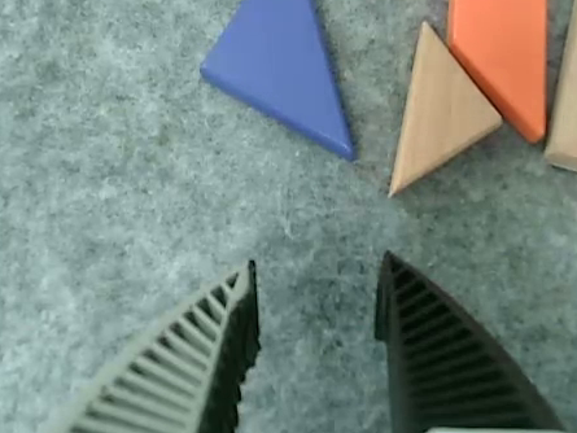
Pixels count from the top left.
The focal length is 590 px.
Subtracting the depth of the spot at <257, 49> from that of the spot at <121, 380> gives -2.3 in.
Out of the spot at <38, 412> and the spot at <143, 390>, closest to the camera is the spot at <143, 390>.
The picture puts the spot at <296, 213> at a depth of 6.1 in.
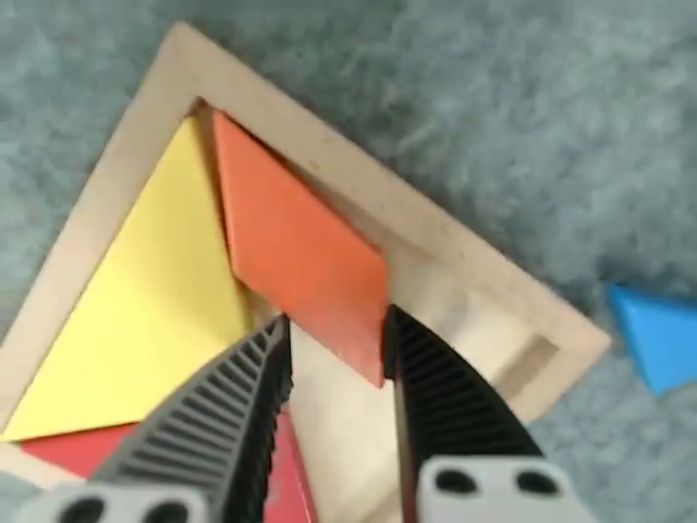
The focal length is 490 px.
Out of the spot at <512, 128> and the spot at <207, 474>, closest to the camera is the spot at <207, 474>.
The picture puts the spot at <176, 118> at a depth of 3.8 in.
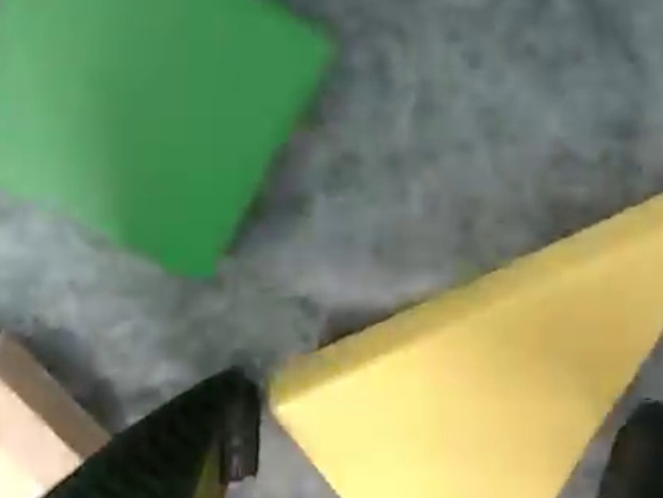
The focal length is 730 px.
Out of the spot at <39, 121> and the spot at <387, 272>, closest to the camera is the spot at <39, 121>.
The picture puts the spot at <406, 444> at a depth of 4.5 in.
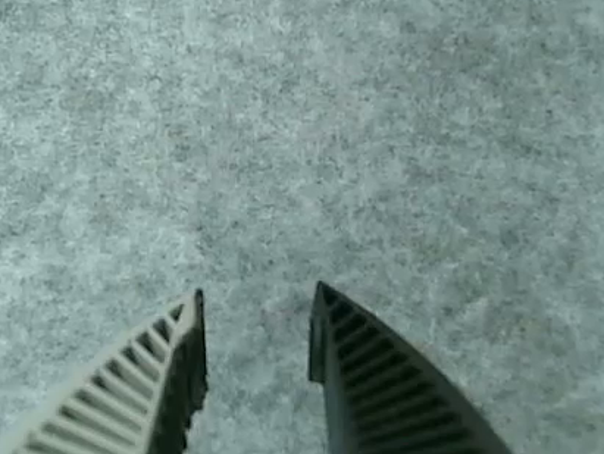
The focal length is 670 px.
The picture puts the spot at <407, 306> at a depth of 6.1 in.
